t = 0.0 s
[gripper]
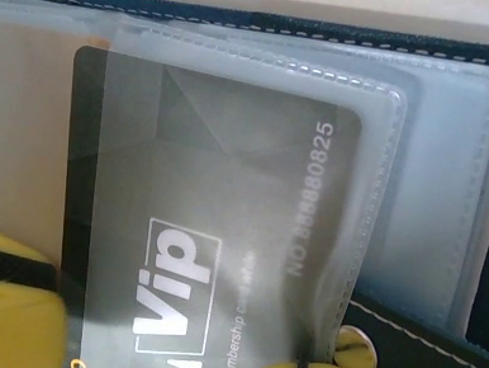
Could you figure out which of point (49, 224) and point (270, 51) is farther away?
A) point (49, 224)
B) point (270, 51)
A

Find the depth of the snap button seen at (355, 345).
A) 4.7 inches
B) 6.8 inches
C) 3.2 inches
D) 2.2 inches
C

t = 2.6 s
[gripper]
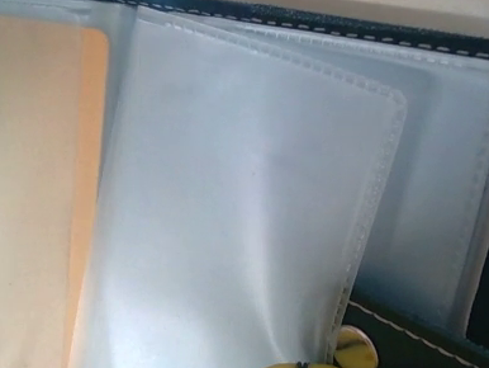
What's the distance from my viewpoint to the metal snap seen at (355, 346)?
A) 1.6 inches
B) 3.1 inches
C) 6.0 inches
B

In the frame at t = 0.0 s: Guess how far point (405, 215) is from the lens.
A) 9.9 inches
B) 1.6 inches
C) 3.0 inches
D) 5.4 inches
C

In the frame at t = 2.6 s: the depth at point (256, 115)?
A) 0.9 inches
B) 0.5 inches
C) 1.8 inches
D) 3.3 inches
D

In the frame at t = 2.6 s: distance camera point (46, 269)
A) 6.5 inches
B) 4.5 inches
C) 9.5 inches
B

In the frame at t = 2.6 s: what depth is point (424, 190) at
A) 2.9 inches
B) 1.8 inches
A

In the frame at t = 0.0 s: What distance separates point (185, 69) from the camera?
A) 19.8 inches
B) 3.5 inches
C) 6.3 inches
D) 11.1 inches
B

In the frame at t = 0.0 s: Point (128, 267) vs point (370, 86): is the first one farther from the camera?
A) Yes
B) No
A

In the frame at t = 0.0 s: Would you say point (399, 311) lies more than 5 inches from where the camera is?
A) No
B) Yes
A

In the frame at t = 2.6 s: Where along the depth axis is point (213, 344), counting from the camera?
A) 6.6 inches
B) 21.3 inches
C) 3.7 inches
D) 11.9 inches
C

